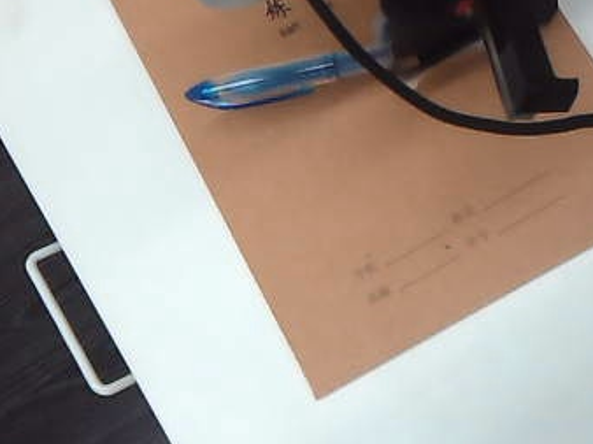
At what distance from the camera does the spot at 323,248 appear?
=> 36.3 cm
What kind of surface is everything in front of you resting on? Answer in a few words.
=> A white tabletop.
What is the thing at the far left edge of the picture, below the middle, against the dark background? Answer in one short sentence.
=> It is a white, rounded, handle-like loop.
How big is the depth gap between the spot at 39,378 and the spot at 430,353?
=> 82.8 cm
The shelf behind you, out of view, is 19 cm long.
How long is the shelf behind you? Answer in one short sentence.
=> The shelf behind me is 19 cm long.
From the camera, how far is the blue pen seen at 281,81?
=> 36.0 cm
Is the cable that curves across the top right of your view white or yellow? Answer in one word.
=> Black.
